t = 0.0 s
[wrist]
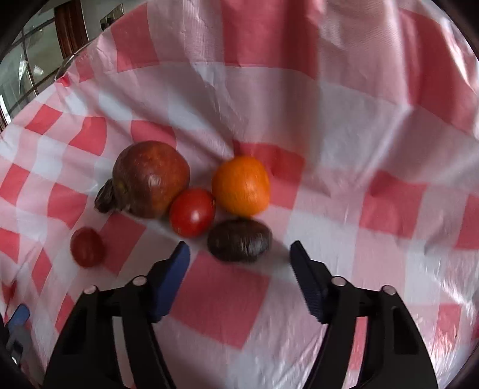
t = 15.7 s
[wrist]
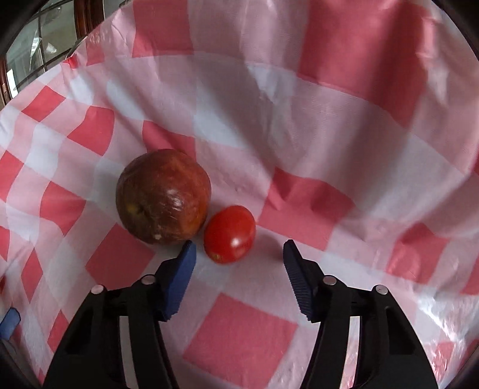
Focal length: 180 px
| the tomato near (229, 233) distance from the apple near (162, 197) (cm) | 4.3 |
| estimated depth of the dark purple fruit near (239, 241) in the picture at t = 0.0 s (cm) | 10.5 |
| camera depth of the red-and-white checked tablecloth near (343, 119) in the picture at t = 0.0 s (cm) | 7.9 |
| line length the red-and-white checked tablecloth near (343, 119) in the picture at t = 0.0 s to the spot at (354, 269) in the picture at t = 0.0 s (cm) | 10.3 |
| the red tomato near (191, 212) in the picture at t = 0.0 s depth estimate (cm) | 12.3 |
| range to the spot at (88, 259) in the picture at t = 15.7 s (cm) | 11.8 |
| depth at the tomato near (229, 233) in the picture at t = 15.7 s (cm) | 10.6 |
